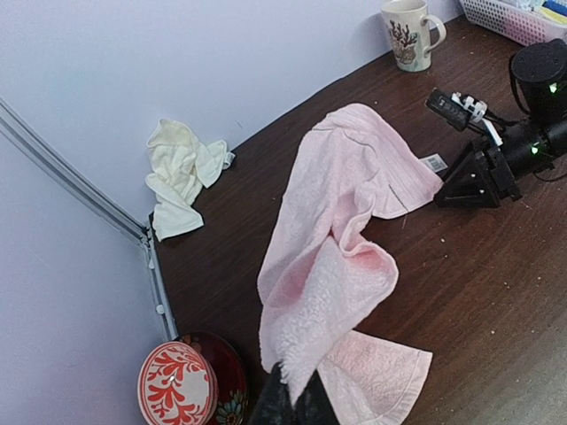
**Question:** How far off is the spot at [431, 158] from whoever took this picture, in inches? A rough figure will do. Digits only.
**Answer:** 16

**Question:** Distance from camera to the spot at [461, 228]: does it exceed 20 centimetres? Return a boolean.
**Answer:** true

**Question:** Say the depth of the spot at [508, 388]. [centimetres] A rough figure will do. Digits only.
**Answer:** 21

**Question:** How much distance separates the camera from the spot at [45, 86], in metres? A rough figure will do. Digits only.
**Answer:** 0.34

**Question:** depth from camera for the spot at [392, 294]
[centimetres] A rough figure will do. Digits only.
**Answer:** 32

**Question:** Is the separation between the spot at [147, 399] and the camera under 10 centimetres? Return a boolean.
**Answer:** false

